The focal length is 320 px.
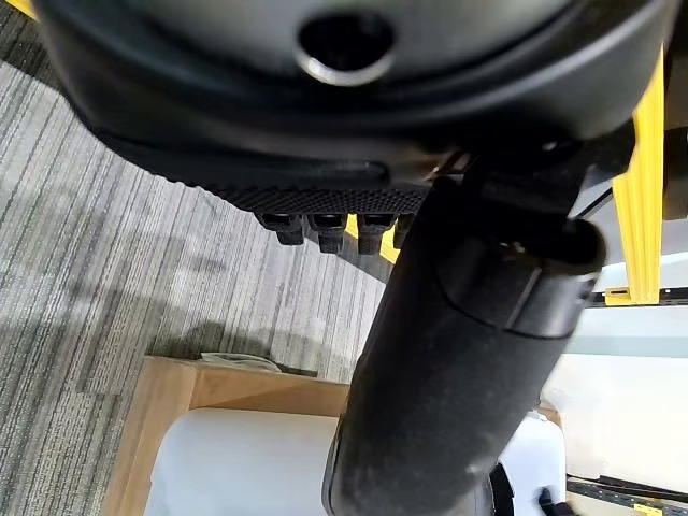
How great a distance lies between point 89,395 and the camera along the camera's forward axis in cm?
48.3

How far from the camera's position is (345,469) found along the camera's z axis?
0.078 meters

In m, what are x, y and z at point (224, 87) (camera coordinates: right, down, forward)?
(-0.019, -0.025, 0.045)

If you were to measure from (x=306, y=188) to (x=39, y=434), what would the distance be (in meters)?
0.617

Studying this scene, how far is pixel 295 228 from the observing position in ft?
0.423

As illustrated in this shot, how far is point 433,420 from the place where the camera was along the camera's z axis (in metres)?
0.063

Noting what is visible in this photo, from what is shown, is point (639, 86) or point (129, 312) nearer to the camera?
point (639, 86)

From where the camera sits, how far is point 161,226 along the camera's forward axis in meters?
0.561

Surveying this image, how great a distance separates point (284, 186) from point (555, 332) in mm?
55

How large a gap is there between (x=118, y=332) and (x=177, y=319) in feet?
0.276

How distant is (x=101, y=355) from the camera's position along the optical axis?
0.496 m

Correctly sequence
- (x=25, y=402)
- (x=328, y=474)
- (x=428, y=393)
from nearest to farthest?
(x=428, y=393), (x=328, y=474), (x=25, y=402)

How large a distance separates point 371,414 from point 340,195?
48 millimetres

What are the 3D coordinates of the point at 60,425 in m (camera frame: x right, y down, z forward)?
(-0.421, 0.216, 0.458)

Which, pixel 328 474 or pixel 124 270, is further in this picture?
pixel 124 270

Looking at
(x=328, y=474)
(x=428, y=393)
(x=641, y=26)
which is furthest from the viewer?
(x=328, y=474)

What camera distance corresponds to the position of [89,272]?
1.614 feet

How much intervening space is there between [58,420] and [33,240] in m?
0.255

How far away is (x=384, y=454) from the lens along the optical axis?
0.227 ft

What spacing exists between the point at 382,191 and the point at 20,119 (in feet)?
2.090

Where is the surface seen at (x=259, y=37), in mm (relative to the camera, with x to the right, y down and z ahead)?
(-12, -29, 41)

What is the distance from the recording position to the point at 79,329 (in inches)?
18.88
